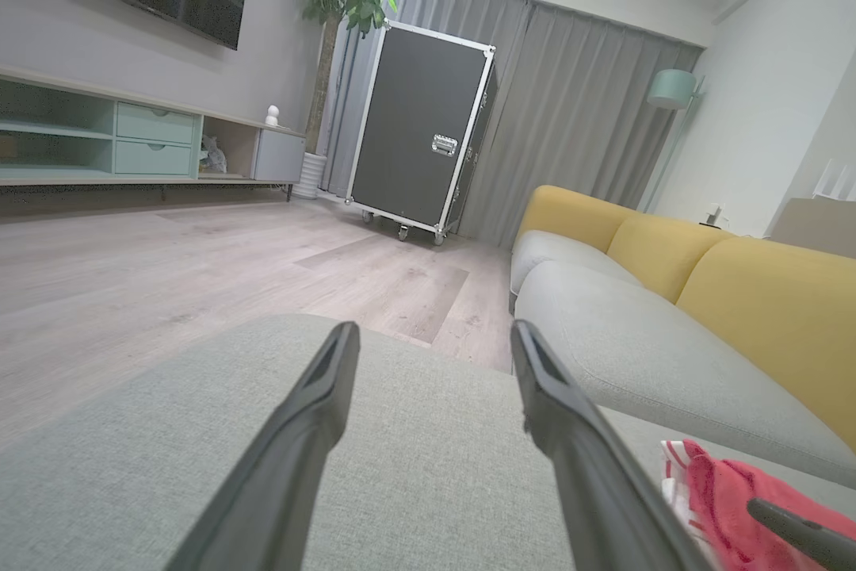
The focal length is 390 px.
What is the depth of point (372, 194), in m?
2.666
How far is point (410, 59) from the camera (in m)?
2.379
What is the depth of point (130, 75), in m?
1.788
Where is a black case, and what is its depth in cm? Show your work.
Position in the image: (419, 126)
Endpoints: (395, 222), (445, 34)
Size in pixels = √((445 − 395)² + (222 − 34)²) = 195 px
Real size ≈ 117.9 cm
Depth = focal length × real size ÷ size in pixels = 390 × 117.9 ÷ 195 = 235.8 cm
